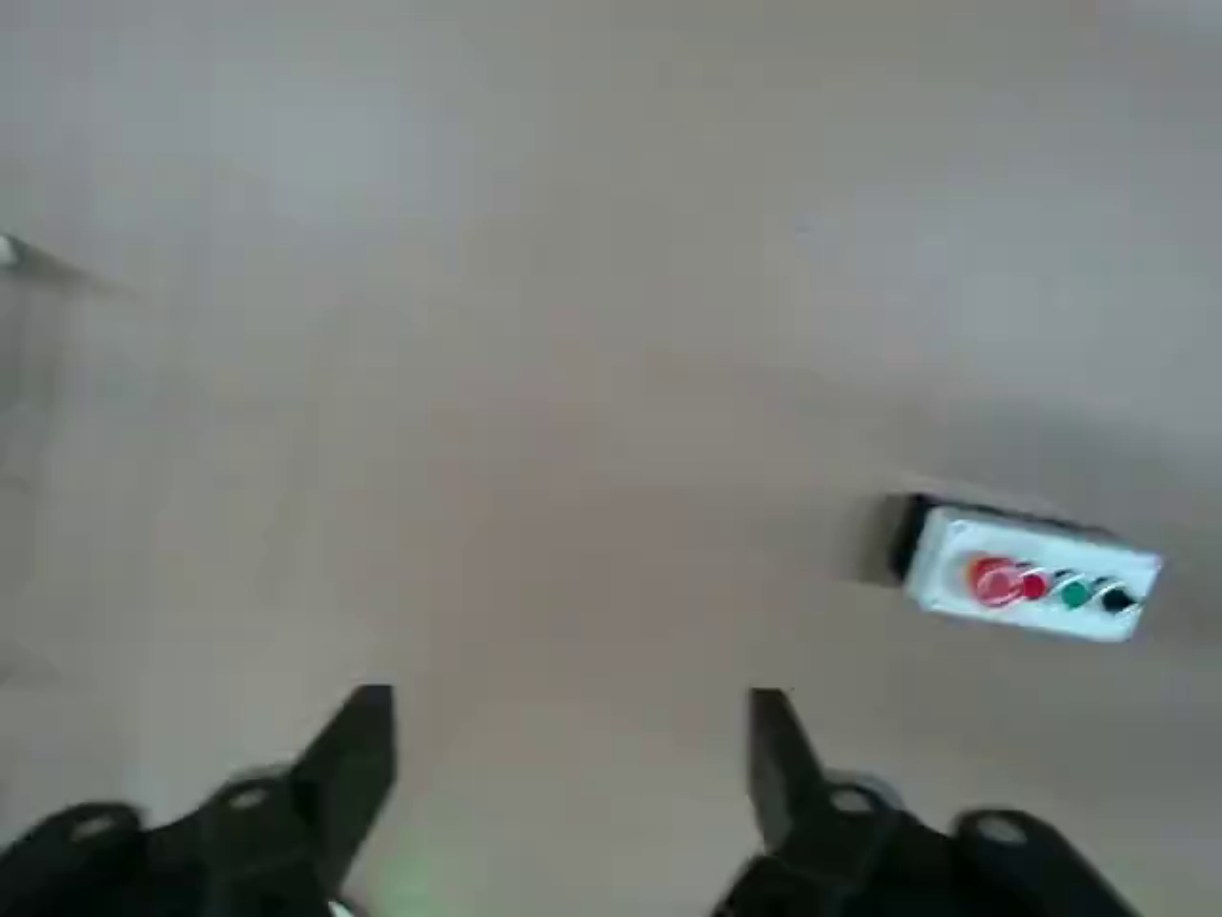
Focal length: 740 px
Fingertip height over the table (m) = 0.408
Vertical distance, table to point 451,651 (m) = 0.000
